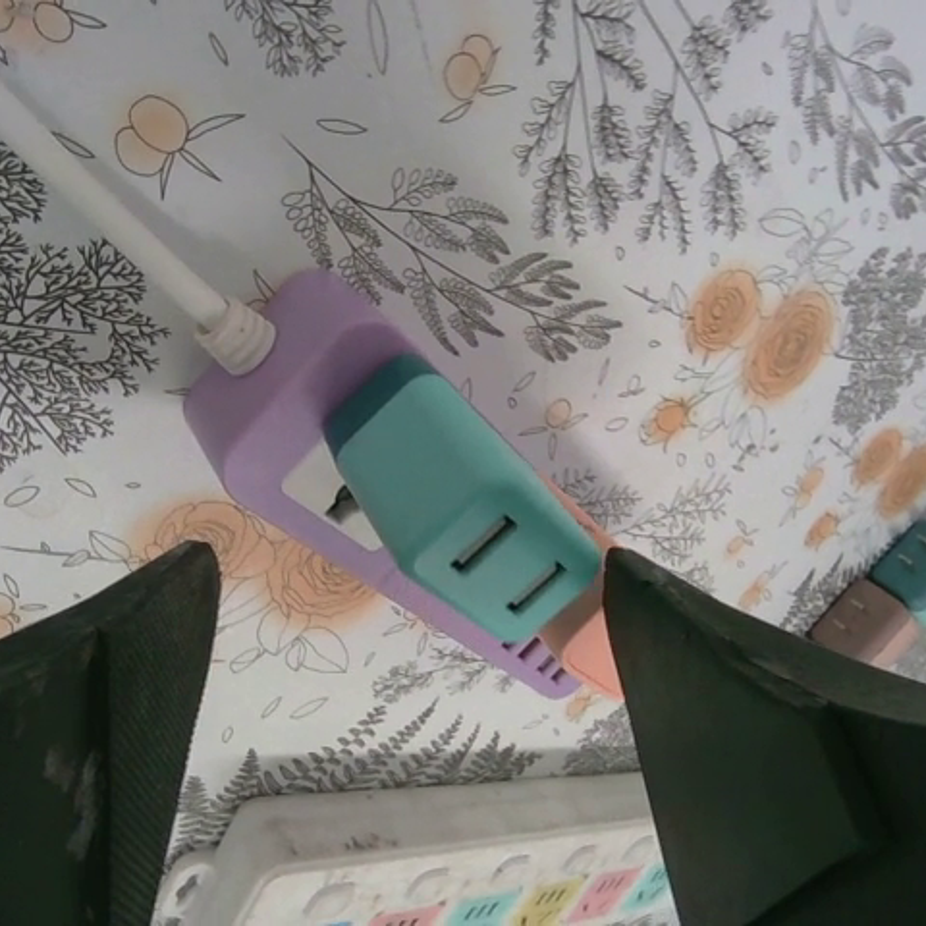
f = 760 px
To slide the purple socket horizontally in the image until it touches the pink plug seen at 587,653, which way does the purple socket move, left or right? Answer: Right
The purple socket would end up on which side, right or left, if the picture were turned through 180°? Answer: Right
